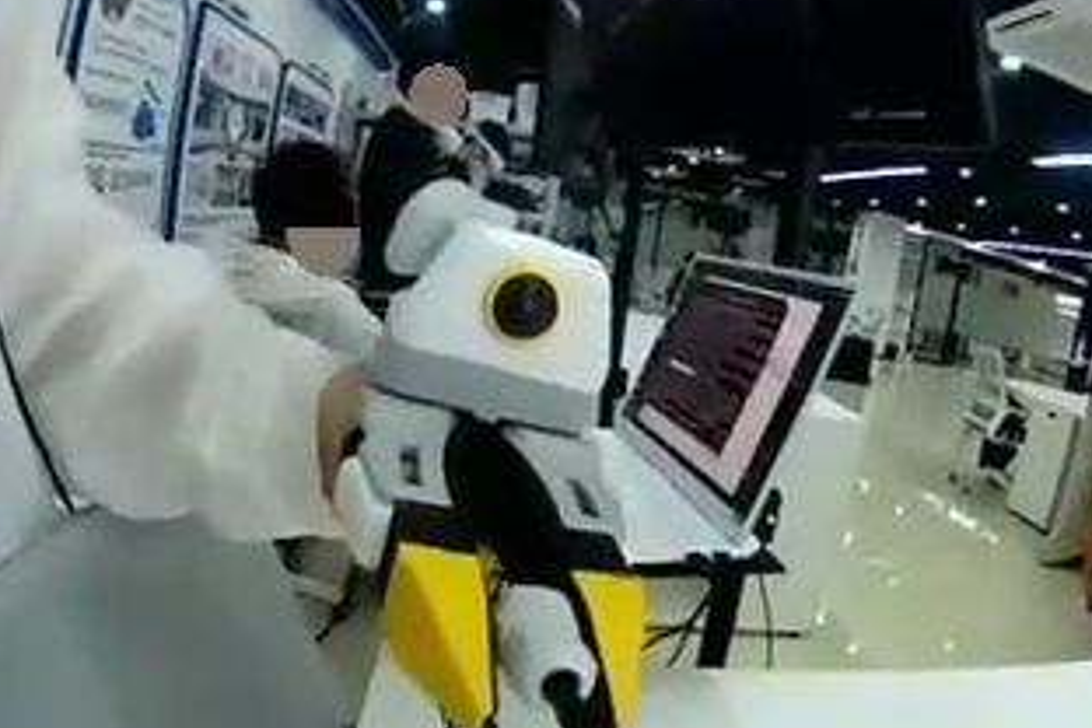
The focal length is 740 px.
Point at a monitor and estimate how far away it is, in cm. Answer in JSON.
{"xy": [747, 341], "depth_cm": 71.4}
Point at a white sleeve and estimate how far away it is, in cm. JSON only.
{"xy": [173, 397], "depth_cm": 30.2}
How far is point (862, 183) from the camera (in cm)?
541.9
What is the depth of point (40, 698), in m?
0.245
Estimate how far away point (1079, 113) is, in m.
3.838
